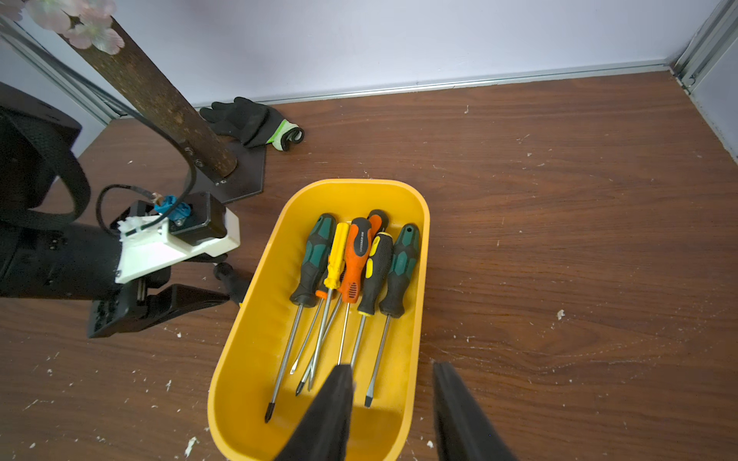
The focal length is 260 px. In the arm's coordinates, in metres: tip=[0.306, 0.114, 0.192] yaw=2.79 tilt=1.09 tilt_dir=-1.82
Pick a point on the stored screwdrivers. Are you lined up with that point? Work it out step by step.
Stored screwdrivers: at (358, 256)
Spot straight below the gripper: (409, 403)
Error right in the picture ≈ -0.049 m
Error up in the picture ≈ 0.126 m
Picture right, in the arm's axes = (cos(yaw), sin(yaw)) = (cos(2.79), sin(2.79)) = (-0.939, 0.344)
Picture up, in the arm's axes = (-sin(yaw), cos(yaw)) = (-0.344, -0.939)
Move = error right · picture right + error up · picture up = -0.049 · (-0.939, 0.344) + 0.126 · (-0.344, -0.939) = (0.003, -0.135) m
New position = tip + move = (0.306, 0.114) + (0.003, -0.135) = (0.309, -0.021) m
Length of the move = √(0.003² + (-0.135)²) = 0.135 m
Lined up (within 0.02 m)? 0.135 ≥ 0.02, so no
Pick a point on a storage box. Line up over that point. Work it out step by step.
Storage box: at (256, 320)
Spot straight below the gripper: (409, 403)
Error right in the picture ≈ -0.150 m
Error up in the picture ≈ 0.065 m
Picture right, in the arm's axes = (cos(yaw), sin(yaw)) = (cos(2.79), sin(2.79)) = (-0.939, 0.344)
Picture up, in the arm's axes = (-sin(yaw), cos(yaw)) = (-0.344, -0.939)
Move = error right · picture right + error up · picture up = -0.150 · (-0.939, 0.344) + 0.065 · (-0.344, -0.939) = (0.118, -0.113) m
New position = tip + move = (0.306, 0.114) + (0.118, -0.113) = (0.424, 0.001) m
Length of the move = √(0.118² + (-0.113)²) = 0.163 m
Lined up to begin with (within 0.02 m)? 0.163 ≥ 0.02, so no
